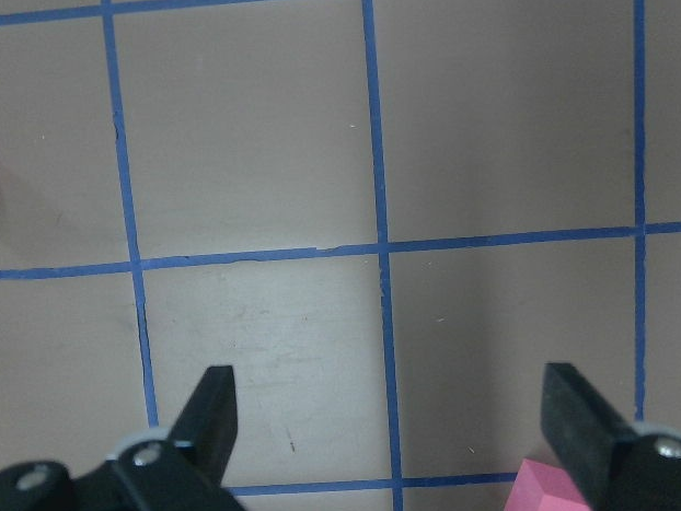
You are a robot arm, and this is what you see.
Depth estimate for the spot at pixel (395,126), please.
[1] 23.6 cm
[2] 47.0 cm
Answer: [2] 47.0 cm
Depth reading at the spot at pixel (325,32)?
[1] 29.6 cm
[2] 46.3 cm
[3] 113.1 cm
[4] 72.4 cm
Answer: [2] 46.3 cm
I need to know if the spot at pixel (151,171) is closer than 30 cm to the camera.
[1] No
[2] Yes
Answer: [1] No
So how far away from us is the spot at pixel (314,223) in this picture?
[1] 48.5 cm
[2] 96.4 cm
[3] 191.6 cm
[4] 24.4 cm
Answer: [1] 48.5 cm
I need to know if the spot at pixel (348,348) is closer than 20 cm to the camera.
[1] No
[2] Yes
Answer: [1] No
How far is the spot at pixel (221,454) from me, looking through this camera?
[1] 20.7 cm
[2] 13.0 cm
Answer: [2] 13.0 cm
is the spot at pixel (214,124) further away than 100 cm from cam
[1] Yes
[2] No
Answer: [2] No
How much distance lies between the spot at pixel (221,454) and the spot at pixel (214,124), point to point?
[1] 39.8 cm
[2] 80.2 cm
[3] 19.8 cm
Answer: [1] 39.8 cm
